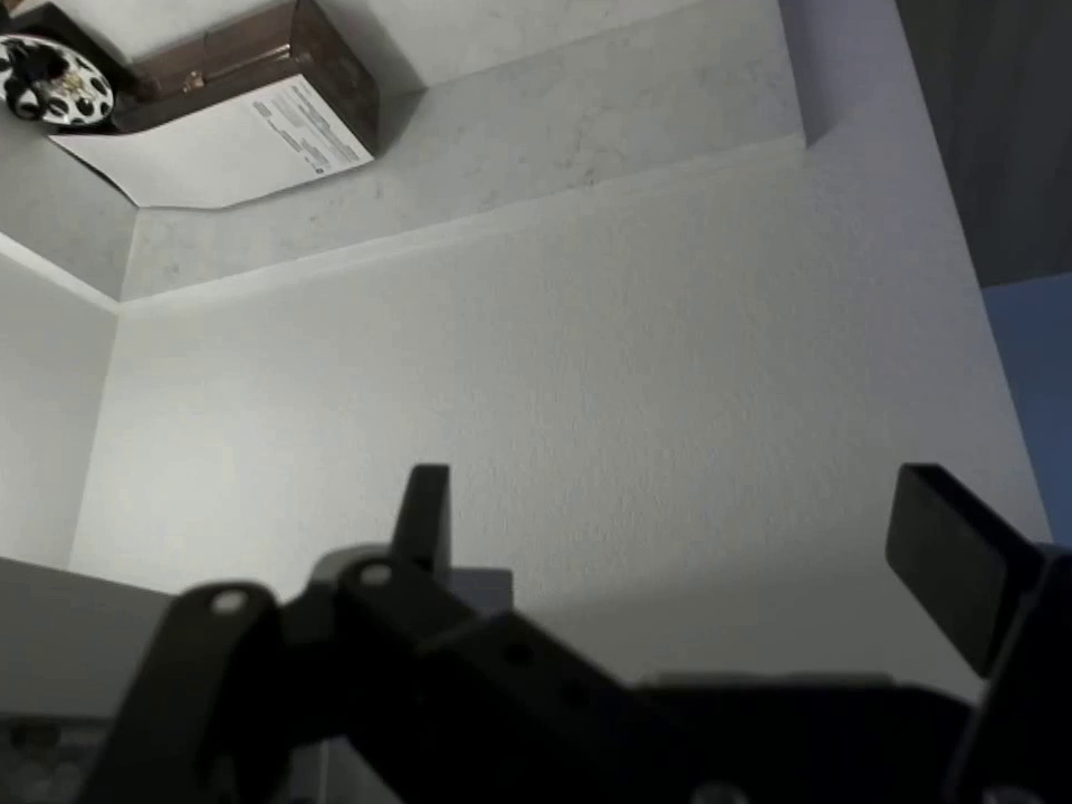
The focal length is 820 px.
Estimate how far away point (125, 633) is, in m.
0.372
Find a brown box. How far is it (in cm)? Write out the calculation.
Pixel: (281, 42)
Opposite edges: (144, 60), (374, 79)
Size in pixels = √((374 - 144)² + (79 - 60)²) = 231 px
Physical size ≈ 19.4 cm
Distance from the camera = focal length × physical size / size in pixels = 820 × 19.4 / 231 = 68.9 cm
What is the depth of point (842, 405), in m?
0.527
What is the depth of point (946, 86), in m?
1.045
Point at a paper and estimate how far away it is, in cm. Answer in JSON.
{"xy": [267, 141], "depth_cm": 69.7}
